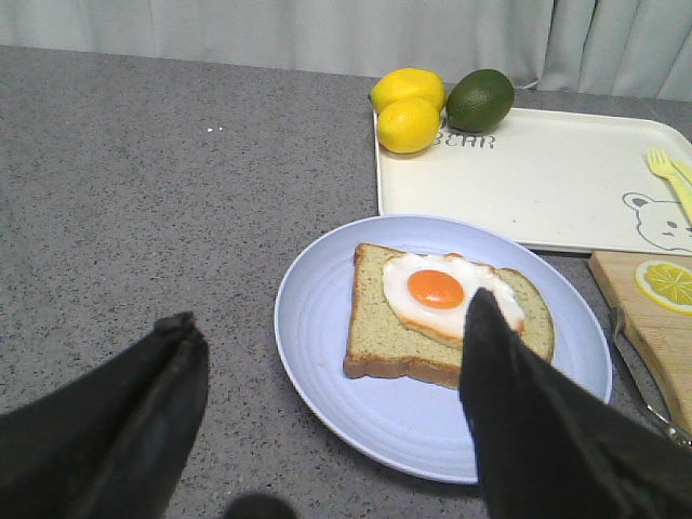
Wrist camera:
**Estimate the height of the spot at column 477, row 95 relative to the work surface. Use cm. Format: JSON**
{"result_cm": 5.2}

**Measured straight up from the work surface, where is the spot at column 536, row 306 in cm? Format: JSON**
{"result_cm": 2.6}

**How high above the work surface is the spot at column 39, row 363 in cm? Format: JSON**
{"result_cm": 0.0}

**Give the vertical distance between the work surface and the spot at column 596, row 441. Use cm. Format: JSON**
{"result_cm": 23.7}

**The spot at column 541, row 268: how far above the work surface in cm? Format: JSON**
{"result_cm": 3.0}

